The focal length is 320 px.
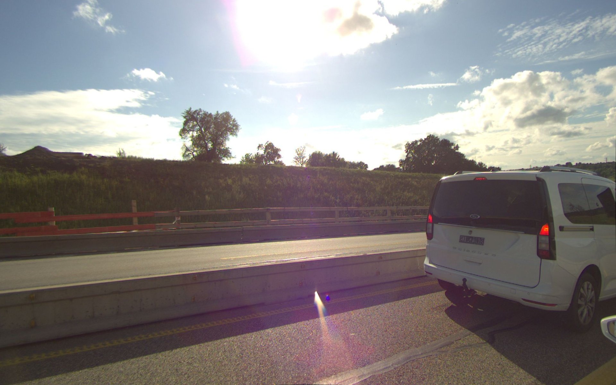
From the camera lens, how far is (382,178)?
6583cm

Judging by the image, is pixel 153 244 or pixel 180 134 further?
pixel 180 134

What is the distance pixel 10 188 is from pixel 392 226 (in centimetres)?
4355

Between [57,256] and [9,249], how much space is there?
1.36m

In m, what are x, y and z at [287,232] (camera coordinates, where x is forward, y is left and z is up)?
(12.25, 0.87, -1.40)

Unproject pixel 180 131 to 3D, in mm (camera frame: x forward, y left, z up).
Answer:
(66215, 27142, 12715)

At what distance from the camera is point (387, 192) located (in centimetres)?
6076

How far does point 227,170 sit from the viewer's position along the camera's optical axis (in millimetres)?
49779

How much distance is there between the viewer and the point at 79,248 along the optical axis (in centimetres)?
889

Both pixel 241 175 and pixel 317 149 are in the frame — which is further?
pixel 317 149

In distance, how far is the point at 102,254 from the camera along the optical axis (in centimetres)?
804

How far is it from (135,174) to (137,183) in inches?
92.7

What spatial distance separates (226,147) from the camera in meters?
72.6

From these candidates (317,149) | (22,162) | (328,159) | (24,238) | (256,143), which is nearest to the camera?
(24,238)

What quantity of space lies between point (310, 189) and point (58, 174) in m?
33.2

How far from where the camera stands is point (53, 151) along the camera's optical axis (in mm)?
41876

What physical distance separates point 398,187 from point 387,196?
744cm

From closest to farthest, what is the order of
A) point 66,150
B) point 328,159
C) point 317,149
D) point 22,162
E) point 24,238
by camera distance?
point 24,238 < point 22,162 < point 66,150 < point 328,159 < point 317,149

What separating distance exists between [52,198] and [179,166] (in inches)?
624

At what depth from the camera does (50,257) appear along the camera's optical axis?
776cm

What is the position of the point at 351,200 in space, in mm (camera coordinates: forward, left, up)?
(53205, -6892, -836)

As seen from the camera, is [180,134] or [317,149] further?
[317,149]

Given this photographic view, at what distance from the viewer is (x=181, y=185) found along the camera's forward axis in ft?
138
